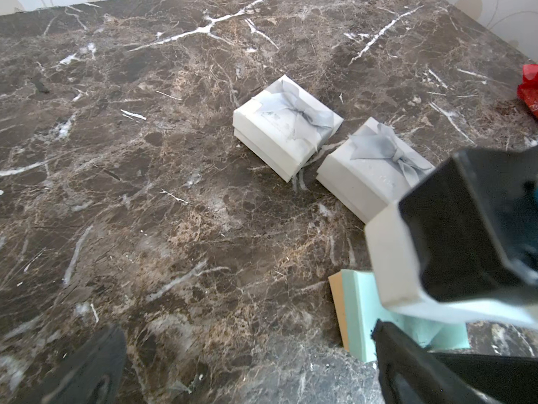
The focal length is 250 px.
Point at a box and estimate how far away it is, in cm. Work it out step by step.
Location: (275, 130)
Edge pixels: (254, 96), (315, 151)
Size in the image = sqrt((315 - 254)^2 + (151 - 96)^2) = 82 px
True size: about 7.1 cm
Distance from the camera = focal length * true size / size in the image = 250 * 7.1 / 82 = 21.6 cm
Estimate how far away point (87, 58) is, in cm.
26.9
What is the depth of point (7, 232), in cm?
17.9
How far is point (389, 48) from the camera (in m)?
0.376
